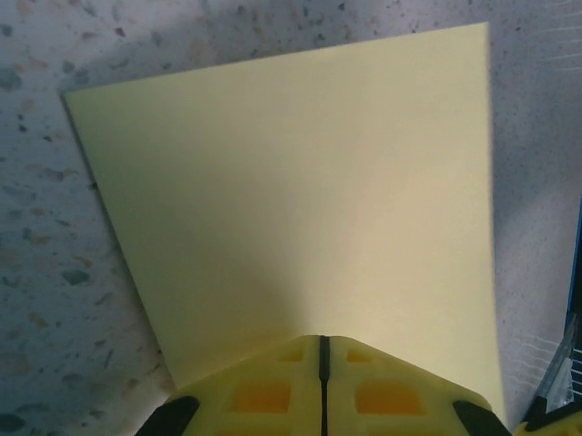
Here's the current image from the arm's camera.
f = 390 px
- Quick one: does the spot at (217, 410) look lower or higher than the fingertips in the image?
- lower
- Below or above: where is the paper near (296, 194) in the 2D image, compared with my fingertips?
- above
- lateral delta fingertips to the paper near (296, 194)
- left 0.8 cm
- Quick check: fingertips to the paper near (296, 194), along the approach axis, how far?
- 2.7 cm
